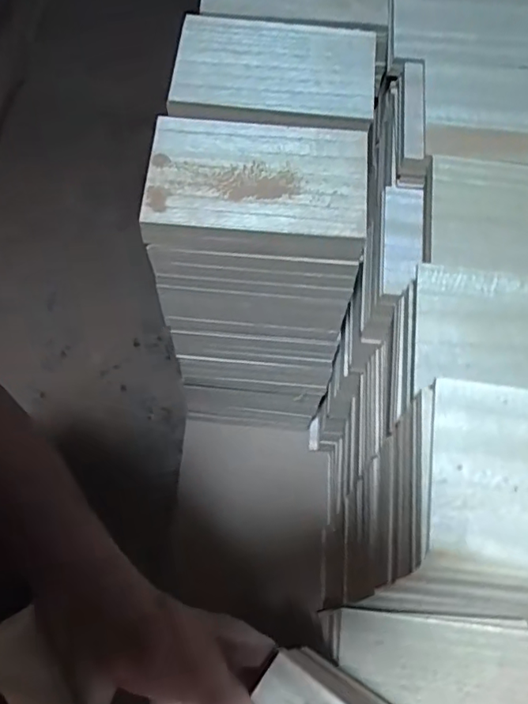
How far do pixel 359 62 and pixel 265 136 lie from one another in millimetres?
111

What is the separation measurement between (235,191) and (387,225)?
11.8 centimetres

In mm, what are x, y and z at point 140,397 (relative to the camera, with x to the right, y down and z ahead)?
(-351, 131, 1566)

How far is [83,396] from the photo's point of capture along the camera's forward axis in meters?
1.694

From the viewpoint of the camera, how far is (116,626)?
311 millimetres

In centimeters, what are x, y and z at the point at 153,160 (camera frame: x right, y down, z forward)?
(-8.1, -13.9, 42.6)

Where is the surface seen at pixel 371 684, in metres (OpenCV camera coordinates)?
(0.087, 0.269, 0.423)

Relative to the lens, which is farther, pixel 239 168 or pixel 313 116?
pixel 313 116

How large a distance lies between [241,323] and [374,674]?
32.0 cm

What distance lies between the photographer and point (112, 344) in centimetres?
169.0

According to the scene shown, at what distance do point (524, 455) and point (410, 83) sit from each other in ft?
1.065

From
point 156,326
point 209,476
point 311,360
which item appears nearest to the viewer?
point 311,360

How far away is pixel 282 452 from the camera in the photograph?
0.747 m

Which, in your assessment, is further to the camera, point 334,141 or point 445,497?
point 334,141

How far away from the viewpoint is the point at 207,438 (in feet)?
2.493

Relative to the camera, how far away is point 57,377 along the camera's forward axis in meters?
1.708

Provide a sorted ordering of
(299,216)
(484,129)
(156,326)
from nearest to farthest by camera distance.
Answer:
(299,216) → (484,129) → (156,326)

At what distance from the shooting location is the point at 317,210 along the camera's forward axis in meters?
0.412

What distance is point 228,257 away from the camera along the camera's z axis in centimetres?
43.1

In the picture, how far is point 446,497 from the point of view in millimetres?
280

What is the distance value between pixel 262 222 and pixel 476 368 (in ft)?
0.582

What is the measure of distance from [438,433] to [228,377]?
0.342 m
